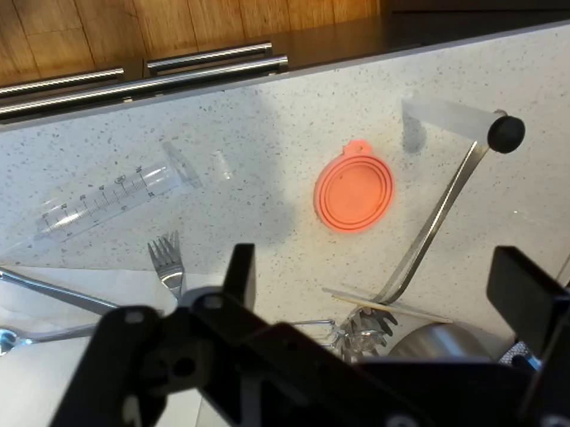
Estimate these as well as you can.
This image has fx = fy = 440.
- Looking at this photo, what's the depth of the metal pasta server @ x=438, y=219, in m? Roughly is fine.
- 0.53 meters from the camera.
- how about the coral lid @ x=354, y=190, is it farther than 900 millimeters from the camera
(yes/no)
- No
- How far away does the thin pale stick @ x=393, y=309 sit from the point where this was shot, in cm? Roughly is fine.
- It's roughly 54 centimeters from the lens.
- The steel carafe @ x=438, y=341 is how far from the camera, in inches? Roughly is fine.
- 23 inches or so.
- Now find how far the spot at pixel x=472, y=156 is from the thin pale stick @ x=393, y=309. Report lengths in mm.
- My estimate is 208 millimeters.
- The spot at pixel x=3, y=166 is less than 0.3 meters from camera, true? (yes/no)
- No
